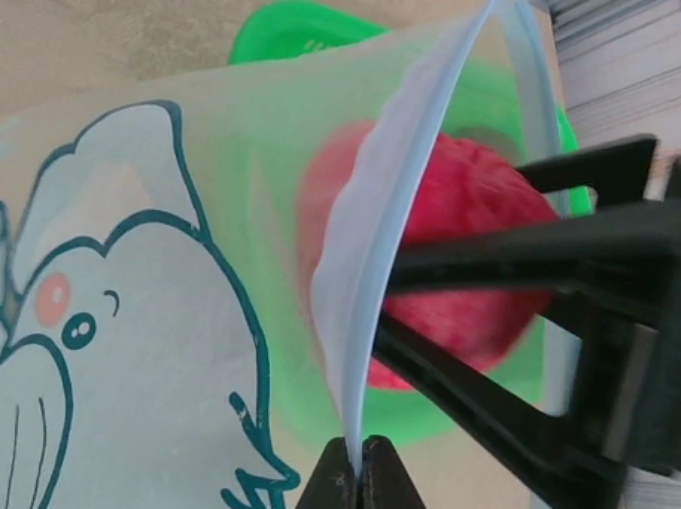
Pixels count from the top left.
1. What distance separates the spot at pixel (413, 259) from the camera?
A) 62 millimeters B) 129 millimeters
B) 129 millimeters
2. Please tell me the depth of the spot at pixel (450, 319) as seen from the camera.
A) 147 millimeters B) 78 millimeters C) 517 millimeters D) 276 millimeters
A) 147 millimeters
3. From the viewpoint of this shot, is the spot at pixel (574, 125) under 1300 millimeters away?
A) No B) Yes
B) Yes
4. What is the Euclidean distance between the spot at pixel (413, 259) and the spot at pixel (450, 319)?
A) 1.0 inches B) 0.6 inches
A) 1.0 inches
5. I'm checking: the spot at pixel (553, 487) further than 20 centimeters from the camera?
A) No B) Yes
A) No
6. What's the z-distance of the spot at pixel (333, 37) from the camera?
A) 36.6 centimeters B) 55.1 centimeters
A) 36.6 centimeters
